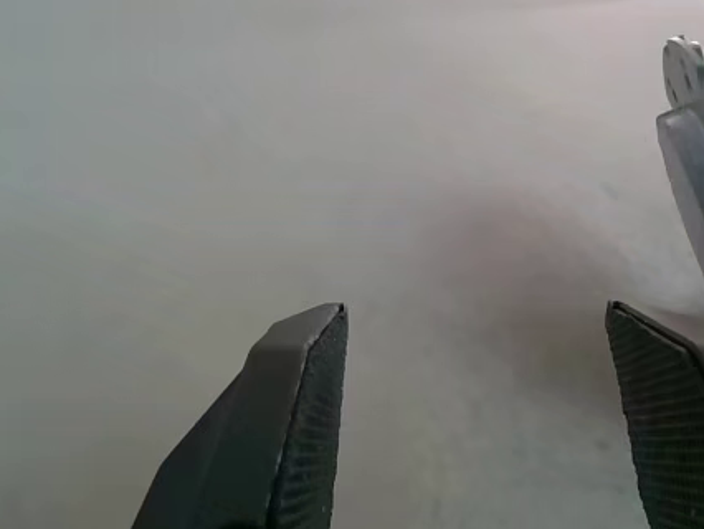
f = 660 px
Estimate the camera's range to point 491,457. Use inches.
Estimated at 6.5in.

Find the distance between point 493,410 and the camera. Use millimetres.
Maybe 175mm.

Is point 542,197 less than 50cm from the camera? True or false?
true

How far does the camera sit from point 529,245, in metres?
Roughly 0.230m.

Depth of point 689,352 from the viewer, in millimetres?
72mm, roughly.

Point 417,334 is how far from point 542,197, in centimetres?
Straight line: 10.1cm.

